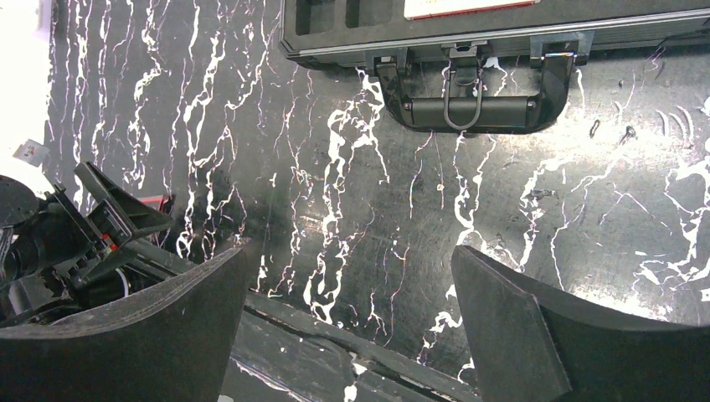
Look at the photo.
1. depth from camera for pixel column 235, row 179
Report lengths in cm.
about 42.5 cm
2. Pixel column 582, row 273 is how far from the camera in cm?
about 27.3 cm
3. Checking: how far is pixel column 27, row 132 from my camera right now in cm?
about 61.4 cm
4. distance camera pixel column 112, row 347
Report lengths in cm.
about 6.5 cm
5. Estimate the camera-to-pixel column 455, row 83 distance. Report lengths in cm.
about 30.6 cm
